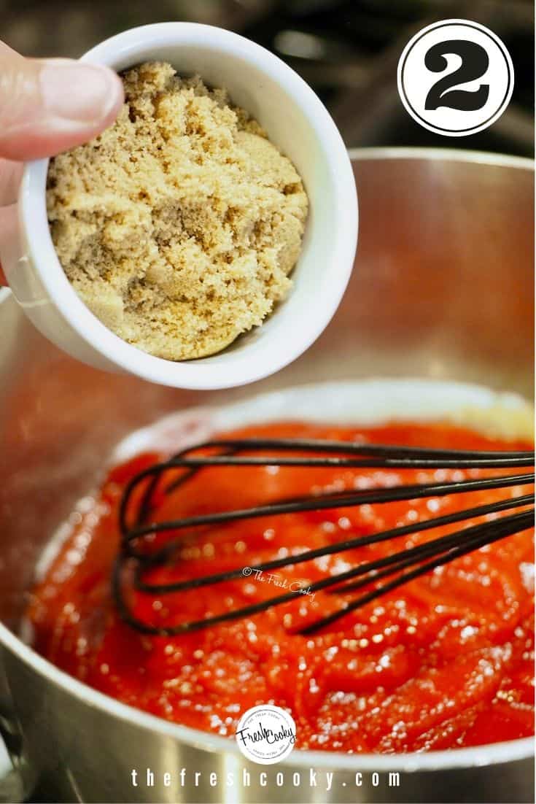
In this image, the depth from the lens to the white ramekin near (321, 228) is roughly 256 millimeters.
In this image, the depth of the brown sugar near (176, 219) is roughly 244 millimeters.
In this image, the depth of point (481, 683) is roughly 308 millimeters.
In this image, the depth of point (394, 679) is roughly 312 millimeters.
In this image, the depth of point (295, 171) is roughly 258 millimeters.
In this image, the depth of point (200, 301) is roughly 250 millimeters.
